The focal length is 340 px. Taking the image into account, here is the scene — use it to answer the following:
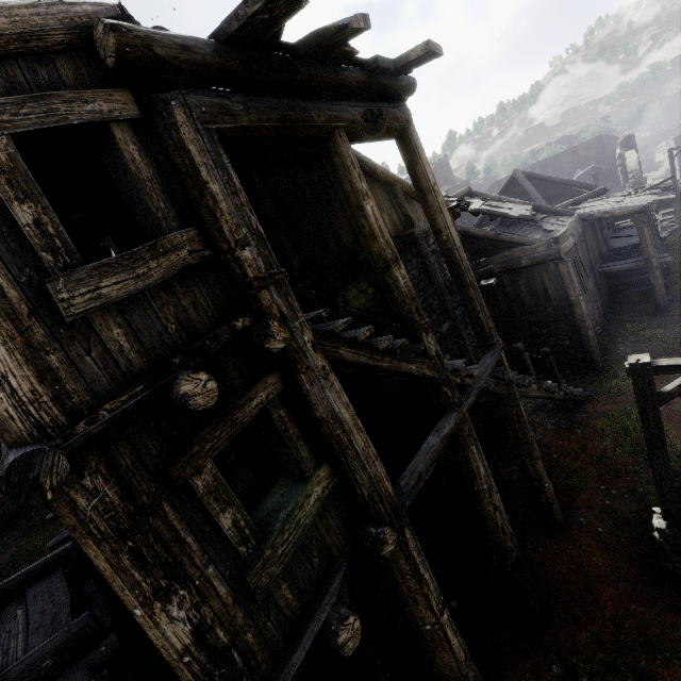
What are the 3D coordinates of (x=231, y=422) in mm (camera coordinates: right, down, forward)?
(-1020, 771, 3184)

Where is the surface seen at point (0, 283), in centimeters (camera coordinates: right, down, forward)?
(-232, -39, 232)

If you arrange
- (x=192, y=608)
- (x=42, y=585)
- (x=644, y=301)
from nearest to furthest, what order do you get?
(x=192, y=608), (x=42, y=585), (x=644, y=301)

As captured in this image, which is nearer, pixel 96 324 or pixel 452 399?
pixel 96 324

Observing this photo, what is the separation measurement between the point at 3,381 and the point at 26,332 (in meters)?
0.36

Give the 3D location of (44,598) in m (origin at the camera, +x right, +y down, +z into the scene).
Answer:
(-3.87, 3.37, 4.45)

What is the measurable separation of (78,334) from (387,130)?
540 centimetres

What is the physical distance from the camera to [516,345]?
8672 mm

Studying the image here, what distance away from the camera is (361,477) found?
13.2 ft

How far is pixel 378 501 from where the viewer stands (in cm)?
411

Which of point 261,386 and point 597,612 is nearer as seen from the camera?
point 261,386

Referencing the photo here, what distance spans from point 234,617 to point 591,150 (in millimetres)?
62512

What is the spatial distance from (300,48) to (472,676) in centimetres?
837

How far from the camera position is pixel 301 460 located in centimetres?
369

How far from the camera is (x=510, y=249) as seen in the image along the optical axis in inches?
551

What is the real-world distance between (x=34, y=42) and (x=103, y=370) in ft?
8.30

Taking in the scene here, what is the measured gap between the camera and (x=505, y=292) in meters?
14.7

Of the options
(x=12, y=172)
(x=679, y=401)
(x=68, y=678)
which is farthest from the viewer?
(x=679, y=401)

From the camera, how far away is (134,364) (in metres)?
2.79

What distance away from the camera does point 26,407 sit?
224 cm

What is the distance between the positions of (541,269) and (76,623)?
51.6 feet

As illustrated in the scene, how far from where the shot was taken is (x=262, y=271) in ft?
11.4

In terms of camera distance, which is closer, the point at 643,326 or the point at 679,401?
the point at 679,401
